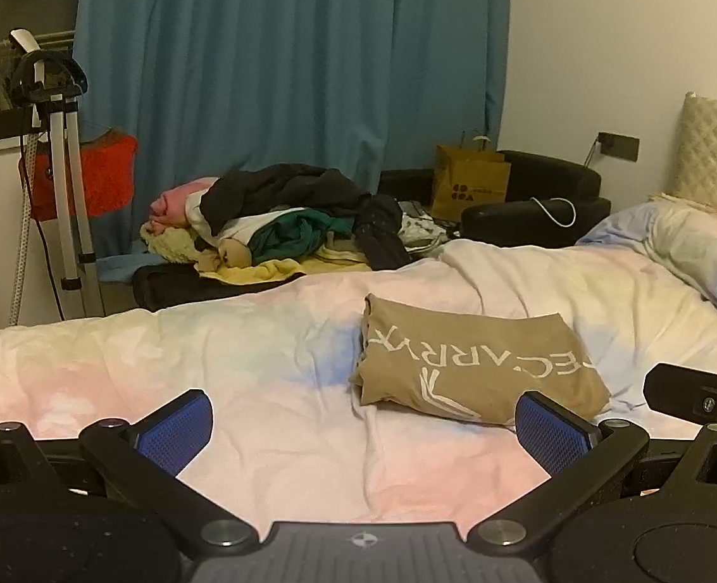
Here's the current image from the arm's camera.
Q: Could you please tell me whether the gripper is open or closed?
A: It is open.
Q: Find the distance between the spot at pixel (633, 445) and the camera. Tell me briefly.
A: Estimated at 0.08 m.
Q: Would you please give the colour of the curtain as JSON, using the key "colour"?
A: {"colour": "blue"}
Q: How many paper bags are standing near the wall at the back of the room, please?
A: There is one paper bag standing there.
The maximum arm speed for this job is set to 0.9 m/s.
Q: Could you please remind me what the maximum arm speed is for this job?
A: The maximum arm speed for this job is 0.9 m/s.
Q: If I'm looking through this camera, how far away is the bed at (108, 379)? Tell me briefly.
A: Depth: 0.50 m.
